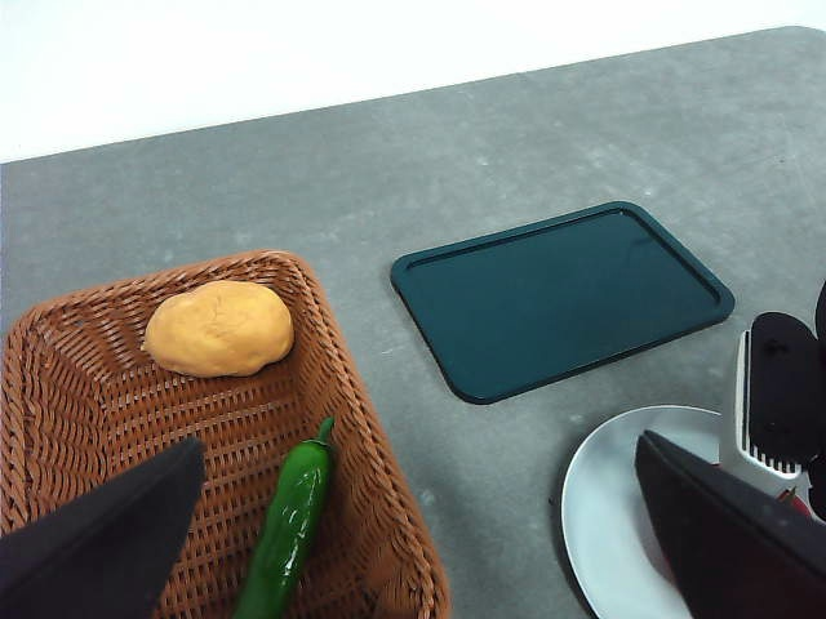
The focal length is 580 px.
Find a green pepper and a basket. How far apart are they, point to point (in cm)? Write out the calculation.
Green pepper: at (292, 522), depth ≈ 32.7 cm
Basket: at (374, 426), depth ≈ 34.7 cm
Gap across the image ≈ 6.7 cm
Depth gap = 34.7 - 32.7 = 2.0 cm
Straight-line distance = √(gap across the image² + depth gap²) = √(6.7² + 2.0²) = 7.0 cm
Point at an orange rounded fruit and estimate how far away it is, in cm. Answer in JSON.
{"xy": [218, 326], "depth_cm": 38.4}
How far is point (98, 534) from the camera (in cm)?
8.8
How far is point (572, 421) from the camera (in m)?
0.433
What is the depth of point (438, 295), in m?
0.508
